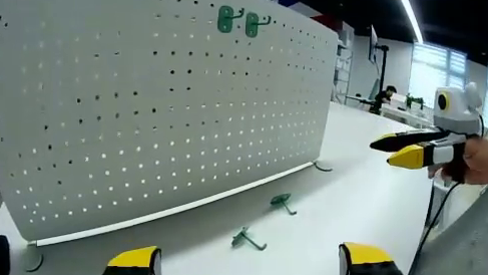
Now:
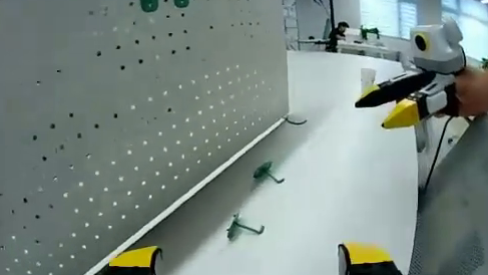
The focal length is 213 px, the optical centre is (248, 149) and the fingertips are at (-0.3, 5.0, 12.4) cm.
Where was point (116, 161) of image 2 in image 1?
[141, 148]
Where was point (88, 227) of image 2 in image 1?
[95, 195]
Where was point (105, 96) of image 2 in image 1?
[152, 90]
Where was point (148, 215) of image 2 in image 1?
[154, 207]
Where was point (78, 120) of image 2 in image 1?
[120, 102]
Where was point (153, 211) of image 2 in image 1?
[160, 205]
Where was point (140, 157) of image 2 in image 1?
[164, 154]
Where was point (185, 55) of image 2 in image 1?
[242, 79]
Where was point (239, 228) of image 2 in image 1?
[244, 239]
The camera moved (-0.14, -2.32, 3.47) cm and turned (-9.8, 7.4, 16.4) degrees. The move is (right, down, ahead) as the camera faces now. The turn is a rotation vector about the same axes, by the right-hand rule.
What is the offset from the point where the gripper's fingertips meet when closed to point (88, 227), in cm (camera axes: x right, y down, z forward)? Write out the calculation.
Match in image 1: (95, 195)
Lens distortion: too large to triangulate
Estimated depth ≈ 20.5 cm
Right of the camera ≈ -20.9 cm
Down from the camera ≈ 10.1 cm
Offset = (right, down, depth) - fingertips = (-20.9, 10.1, 20.5) - (-0.3, 5.0, 12.4) = (-20.6, 5.1, 8.1) cm
Between the fingers? no
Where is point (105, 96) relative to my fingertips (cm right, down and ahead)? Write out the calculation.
Match in image 1: (152, 90)
Lens distortion: too large to triangulate
Estimated depth ≈ 19.8 cm
Right of the camera ≈ -16.4 cm
Down from the camera ≈ -6.0 cm
Offset = (right, down, depth) - fingertips = (-16.4, -6.0, 19.8) - (-0.3, 5.0, 12.4) = (-16.1, -11.0, 7.4) cm
Between the fingers? no
